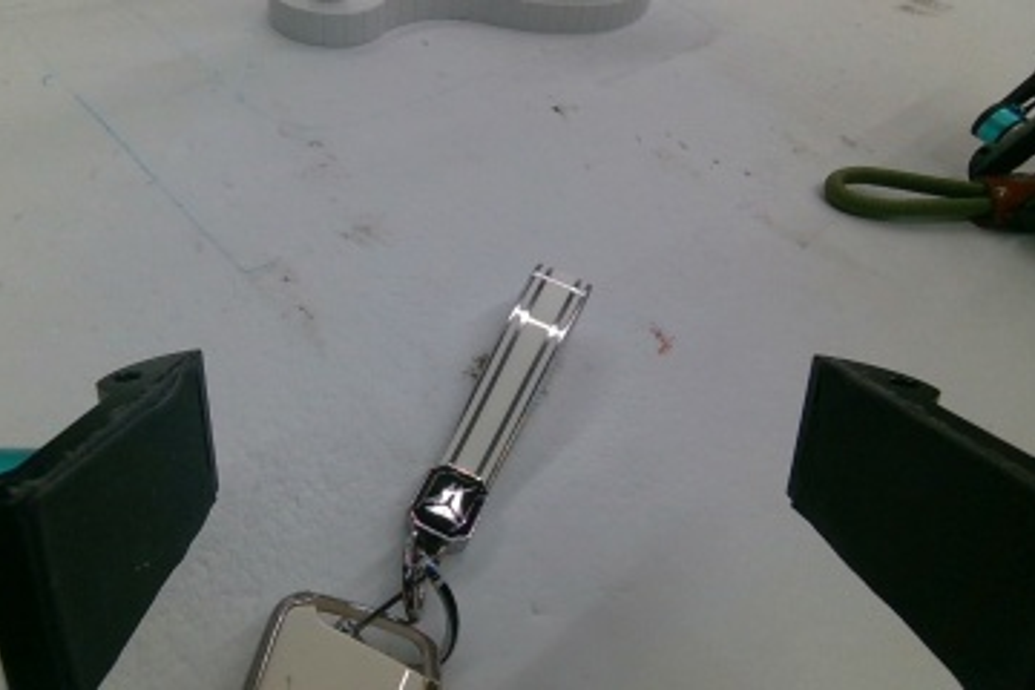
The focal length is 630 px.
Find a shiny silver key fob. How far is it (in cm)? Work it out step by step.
Location: (314, 656)
Edges: (263, 641), (429, 641)
Span in the image = 429 - 263 = 166 px
True span: about 3.4 cm
Depth = focal length * true span / span in the image = 630 * 3.4 / 166 = 12.9 cm
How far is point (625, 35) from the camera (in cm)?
35.5
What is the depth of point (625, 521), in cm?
16.4
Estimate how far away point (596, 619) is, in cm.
14.7
